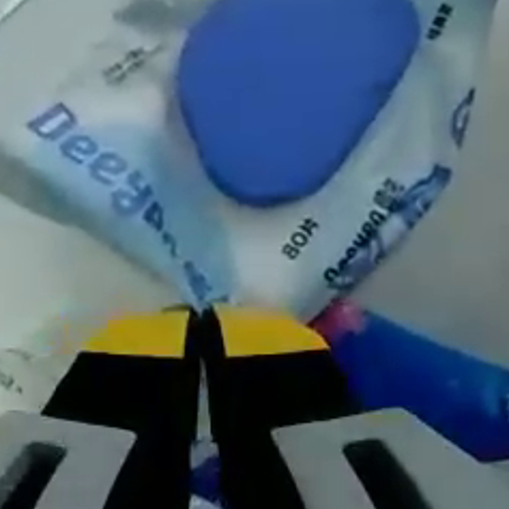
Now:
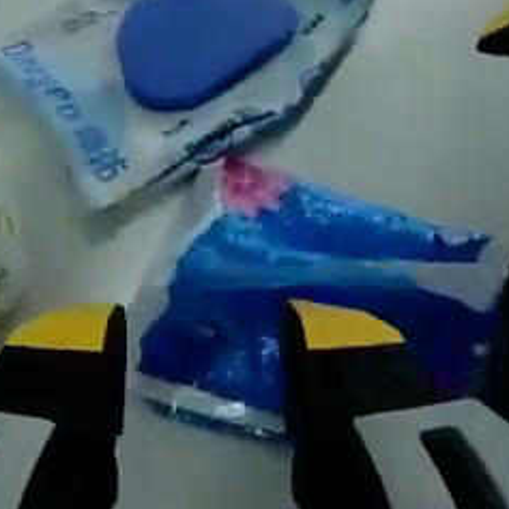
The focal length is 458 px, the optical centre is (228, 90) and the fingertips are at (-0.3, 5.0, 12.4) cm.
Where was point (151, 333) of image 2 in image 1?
[212, 471]
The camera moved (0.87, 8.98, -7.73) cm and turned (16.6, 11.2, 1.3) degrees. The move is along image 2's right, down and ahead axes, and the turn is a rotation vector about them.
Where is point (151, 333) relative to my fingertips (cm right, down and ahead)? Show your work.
Same point in image 1: (212, 471)
Lens distortion: too large to triangulate
Estimated depth ~ 15.2 cm
Right of the camera ~ -2.9 cm
Down from the camera ~ 9.1 cm
From the fingertips = (right, down, depth) - fingertips = (-2.9, 9.1, 15.2) - (-0.3, 5.0, 12.4) = (-2.6, 4.1, 2.8) cm
Would the fingertips close on that exact spot? no
